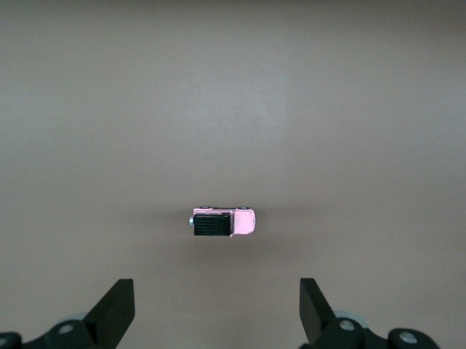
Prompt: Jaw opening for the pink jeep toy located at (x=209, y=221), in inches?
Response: 2.1

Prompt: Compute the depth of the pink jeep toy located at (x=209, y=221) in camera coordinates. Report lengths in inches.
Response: 21.6

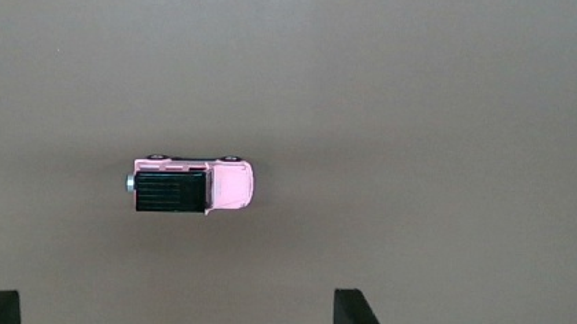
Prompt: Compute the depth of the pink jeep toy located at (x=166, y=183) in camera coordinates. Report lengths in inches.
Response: 21.2

